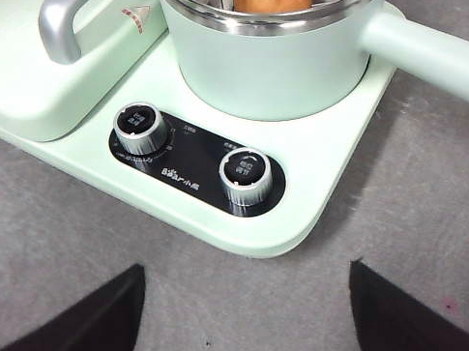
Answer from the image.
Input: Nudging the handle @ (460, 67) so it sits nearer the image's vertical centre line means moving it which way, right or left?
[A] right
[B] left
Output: B
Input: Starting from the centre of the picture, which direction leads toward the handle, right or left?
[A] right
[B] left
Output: A
